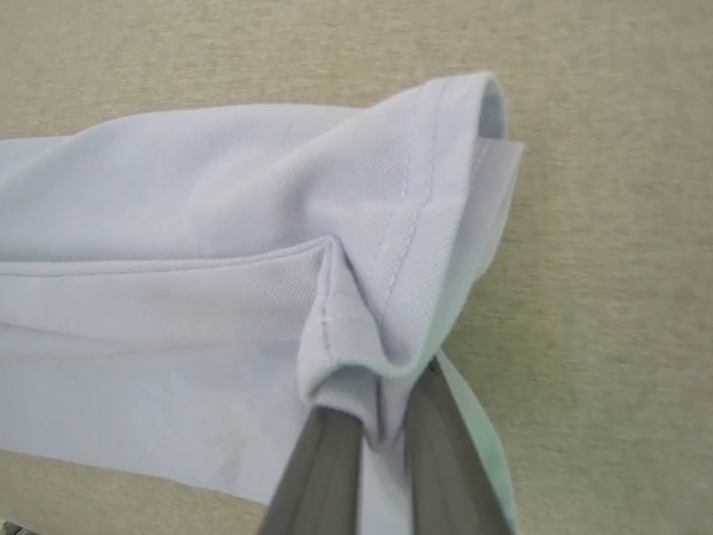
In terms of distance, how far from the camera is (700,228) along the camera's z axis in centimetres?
11.7

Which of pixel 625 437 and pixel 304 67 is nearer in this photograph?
pixel 625 437

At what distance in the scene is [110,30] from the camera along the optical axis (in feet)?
0.674

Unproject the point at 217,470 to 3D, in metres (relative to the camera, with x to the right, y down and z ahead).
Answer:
(-0.063, 0.093, 0.171)

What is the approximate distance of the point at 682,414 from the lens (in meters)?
0.116

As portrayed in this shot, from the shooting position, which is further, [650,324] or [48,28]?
[48,28]

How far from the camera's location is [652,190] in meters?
0.123

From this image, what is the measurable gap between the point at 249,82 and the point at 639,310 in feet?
0.619

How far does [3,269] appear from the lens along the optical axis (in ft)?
0.623

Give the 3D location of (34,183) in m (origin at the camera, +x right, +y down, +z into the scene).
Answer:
(-0.160, -0.041, 0.188)

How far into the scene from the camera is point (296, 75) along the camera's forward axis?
6.54 inches

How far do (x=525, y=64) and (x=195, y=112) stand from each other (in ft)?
0.466

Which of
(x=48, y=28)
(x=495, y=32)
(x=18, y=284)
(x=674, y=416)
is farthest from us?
(x=48, y=28)

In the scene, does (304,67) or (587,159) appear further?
(304,67)

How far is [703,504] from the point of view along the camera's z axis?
11.3 centimetres

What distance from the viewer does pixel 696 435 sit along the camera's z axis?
11.5 centimetres

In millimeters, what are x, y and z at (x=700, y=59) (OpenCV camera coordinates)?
(130, -79, 123)

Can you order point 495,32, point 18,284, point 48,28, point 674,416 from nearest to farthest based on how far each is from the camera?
point 674,416
point 495,32
point 18,284
point 48,28

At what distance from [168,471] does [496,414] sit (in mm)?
157

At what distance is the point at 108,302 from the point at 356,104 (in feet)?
0.457

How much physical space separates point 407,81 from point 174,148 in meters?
0.105

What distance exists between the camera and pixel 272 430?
0.155 m

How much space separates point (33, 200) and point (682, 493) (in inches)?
12.06
